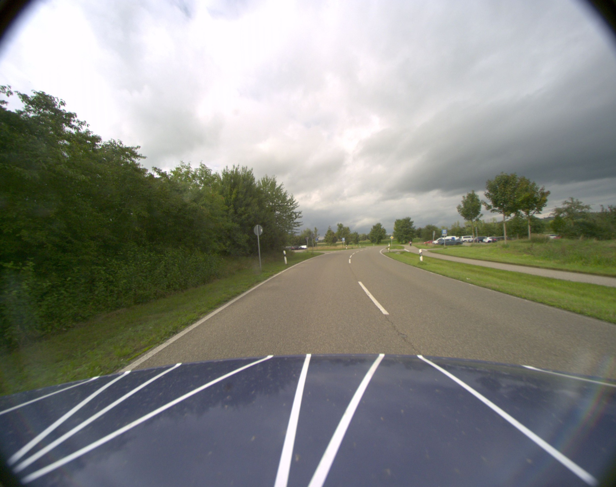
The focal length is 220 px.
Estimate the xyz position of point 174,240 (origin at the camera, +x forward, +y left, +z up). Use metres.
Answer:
(10.80, 6.71, 0.26)

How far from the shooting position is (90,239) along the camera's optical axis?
18.8ft

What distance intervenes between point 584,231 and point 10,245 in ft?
148

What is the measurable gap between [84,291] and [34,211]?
6.91 feet

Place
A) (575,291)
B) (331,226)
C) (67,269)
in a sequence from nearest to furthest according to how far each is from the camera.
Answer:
(67,269) < (575,291) < (331,226)

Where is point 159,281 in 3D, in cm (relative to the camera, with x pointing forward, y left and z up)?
(696, 483, -114)

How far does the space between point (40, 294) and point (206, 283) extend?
214 inches

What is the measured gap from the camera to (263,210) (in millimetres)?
20511

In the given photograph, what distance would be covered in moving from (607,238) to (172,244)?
46.8m

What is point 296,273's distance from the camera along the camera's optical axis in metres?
12.1

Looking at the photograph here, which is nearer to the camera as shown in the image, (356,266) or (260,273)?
(260,273)

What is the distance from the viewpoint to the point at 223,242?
50.7 ft

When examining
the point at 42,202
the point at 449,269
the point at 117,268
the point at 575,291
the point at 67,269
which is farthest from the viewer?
the point at 449,269

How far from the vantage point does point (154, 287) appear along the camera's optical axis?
22.6 ft

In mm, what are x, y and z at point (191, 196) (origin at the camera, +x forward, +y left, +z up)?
(10884, 5905, 2463)

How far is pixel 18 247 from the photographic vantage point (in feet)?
13.5

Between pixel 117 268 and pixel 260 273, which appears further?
pixel 260 273

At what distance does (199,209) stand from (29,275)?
662cm

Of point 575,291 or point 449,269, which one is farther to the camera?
point 449,269

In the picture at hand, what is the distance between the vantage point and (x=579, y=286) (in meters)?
7.53

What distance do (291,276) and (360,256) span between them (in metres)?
14.9

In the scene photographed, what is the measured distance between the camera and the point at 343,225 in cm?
6415

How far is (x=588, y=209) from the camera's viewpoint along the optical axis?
26.2 m
